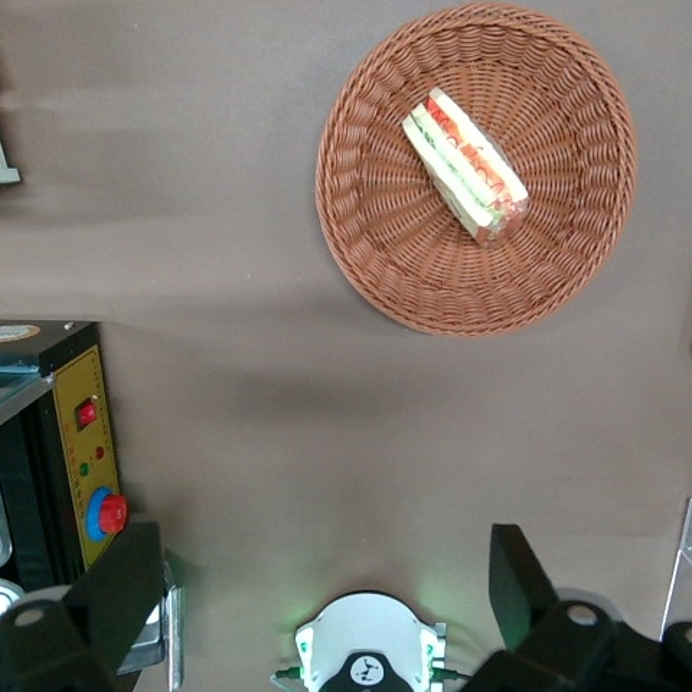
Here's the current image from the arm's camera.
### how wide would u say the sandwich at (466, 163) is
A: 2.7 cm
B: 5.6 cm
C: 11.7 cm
B

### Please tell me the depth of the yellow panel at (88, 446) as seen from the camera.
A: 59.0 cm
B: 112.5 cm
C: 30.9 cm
A

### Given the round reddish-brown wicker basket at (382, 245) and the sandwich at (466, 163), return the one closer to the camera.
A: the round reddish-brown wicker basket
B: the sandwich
B

